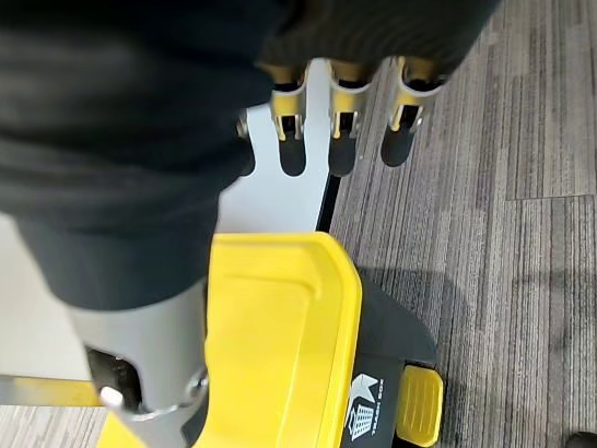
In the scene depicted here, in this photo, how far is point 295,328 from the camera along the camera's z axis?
12.48 inches

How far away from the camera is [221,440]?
31.0cm

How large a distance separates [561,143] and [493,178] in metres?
0.120

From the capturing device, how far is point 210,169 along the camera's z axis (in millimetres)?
57

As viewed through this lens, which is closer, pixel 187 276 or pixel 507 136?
pixel 187 276

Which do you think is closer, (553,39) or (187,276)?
(187,276)

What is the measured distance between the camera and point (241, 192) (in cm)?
65.8

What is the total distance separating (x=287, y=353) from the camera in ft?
1.022

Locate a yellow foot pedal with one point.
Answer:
(420, 404)

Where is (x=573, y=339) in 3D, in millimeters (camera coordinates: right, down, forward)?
(414, 175, 534)

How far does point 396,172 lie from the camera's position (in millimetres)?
826

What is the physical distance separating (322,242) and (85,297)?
301 mm

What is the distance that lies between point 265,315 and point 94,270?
0.303m

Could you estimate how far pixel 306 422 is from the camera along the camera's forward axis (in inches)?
10.97

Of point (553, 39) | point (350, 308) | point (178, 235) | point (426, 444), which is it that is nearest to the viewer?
point (178, 235)

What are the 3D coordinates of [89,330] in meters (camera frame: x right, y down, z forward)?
(-0.035, 0.018, 0.055)

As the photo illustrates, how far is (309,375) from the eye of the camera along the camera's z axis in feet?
0.959
